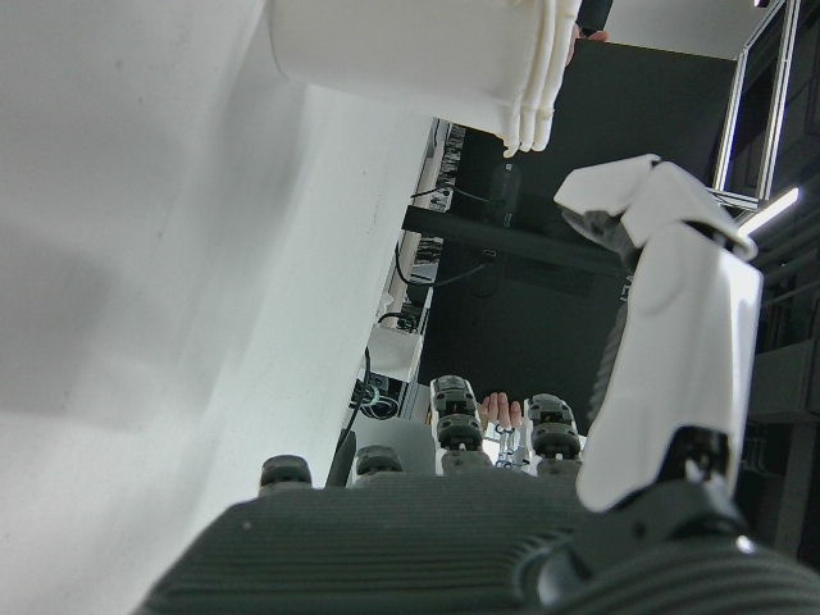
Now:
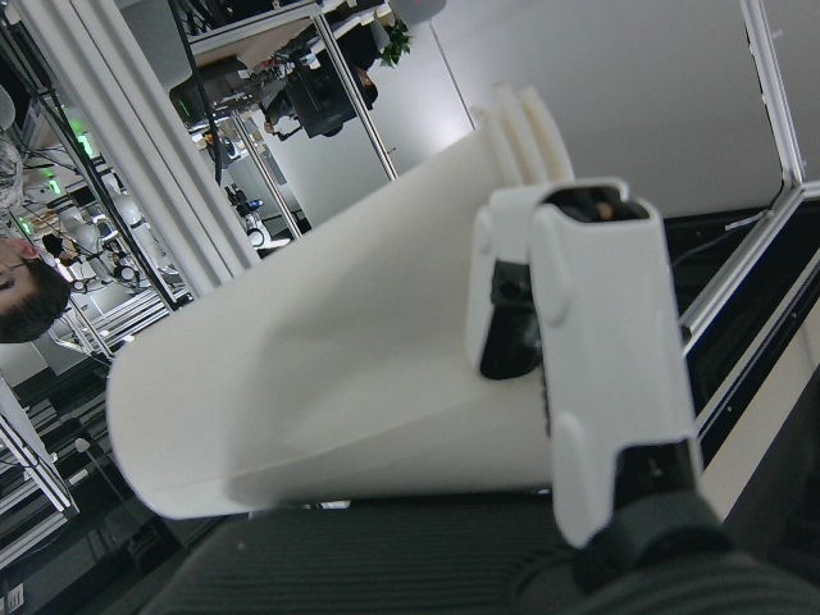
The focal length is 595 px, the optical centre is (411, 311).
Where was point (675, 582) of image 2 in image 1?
on the gripper
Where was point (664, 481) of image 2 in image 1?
on the gripper
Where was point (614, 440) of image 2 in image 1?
moved
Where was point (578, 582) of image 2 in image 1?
on the gripper
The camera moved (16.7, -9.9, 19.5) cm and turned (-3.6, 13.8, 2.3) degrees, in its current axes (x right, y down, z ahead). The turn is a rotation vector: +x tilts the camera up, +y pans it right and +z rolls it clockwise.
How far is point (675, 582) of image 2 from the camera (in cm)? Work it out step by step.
In image 1: it moves with the camera, so can't triangulate
Depth by eye ≈ 9.8 cm
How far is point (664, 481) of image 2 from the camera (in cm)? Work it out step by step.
In image 1: it moves with the camera, so can't triangulate
Depth by eye ≈ 11.3 cm
